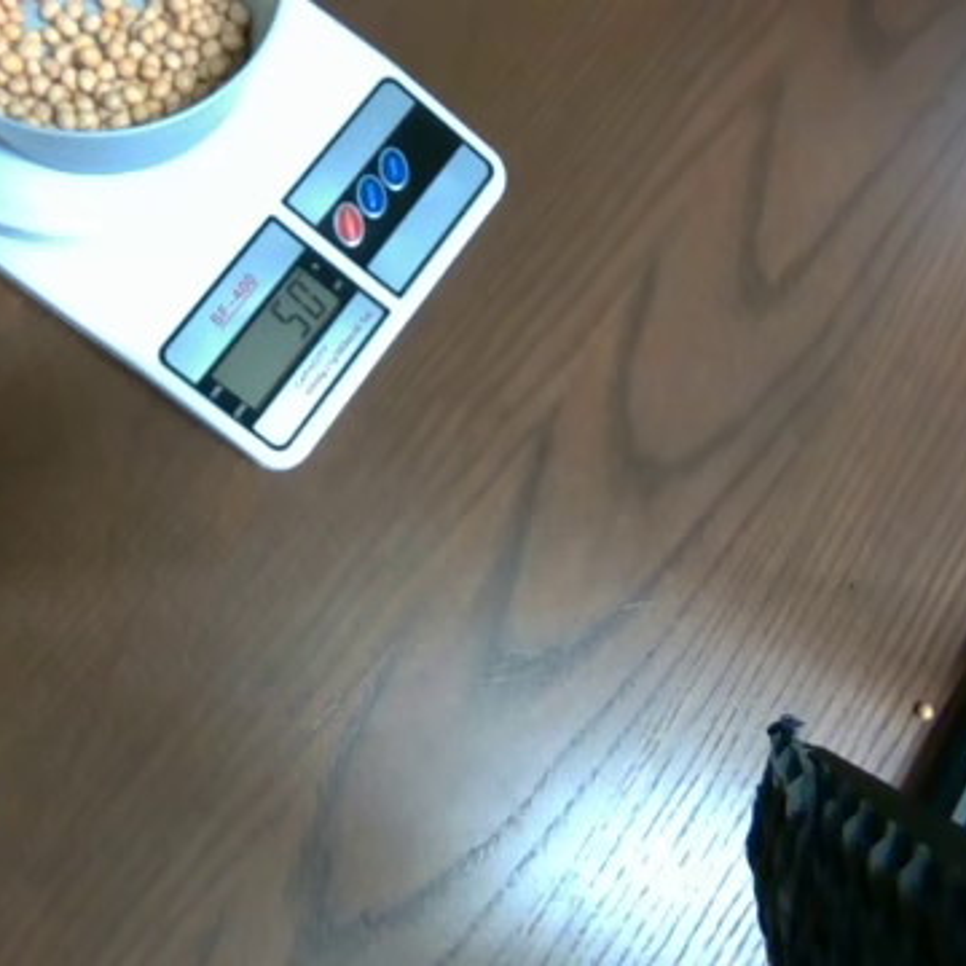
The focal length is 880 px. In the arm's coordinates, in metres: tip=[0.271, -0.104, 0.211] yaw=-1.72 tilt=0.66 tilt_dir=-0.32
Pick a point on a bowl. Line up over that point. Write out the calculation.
Bowl: at (87, 151)
Where the gripper would land: (277, 695)
Offset right in the image ≈ -0.064 m
Offset up in the image ≈ 0.160 m
Image right, in the arm's axes = (cos(yaw), sin(yaw)) = (cos(-1.72), sin(-1.72)) = (-0.149, -0.989)
Image up, in the arm's axes = (-sin(yaw), cos(yaw)) = (0.989, -0.149)
Move = offset right × image right + offset up × image up = -0.064 × (-0.149, -0.989) + 0.160 × (0.989, -0.149) = (0.168, 0.039) m
Target = tip + move = (0.271, -0.104) + (0.168, 0.039) = (0.439, -0.065) m
Length of the move = √(0.168² + 0.039²) = 0.172 m
Lined up before the move (within 0.02 m)? 0.172 ≥ 0.02, so no
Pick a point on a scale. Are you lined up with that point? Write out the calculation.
Scale: at (242, 264)
Where the gripper would land: (277, 695)
Offset right in the image ≈ -0.017 m
Offset up in the image ≈ 0.149 m
Image right, in the arm's axes = (cos(yaw), sin(yaw)) = (cos(-1.72), sin(-1.72)) = (-0.149, -0.989)
Image up, in the arm's axes = (-sin(yaw), cos(yaw)) = (0.989, -0.149)
Move = offset right × image right + offset up × image up = -0.017 × (-0.149, -0.989) + 0.149 × (0.989, -0.149) = (0.150, -0.005) m
Target = tip + move = (0.271, -0.104) + (0.150, -0.005) = (0.421, -0.109) m
Length of the move = √(0.150² + (-0.005)²) = 0.150 m
Lined up (within 0.02 m)? 0.150 ≥ 0.02, so no
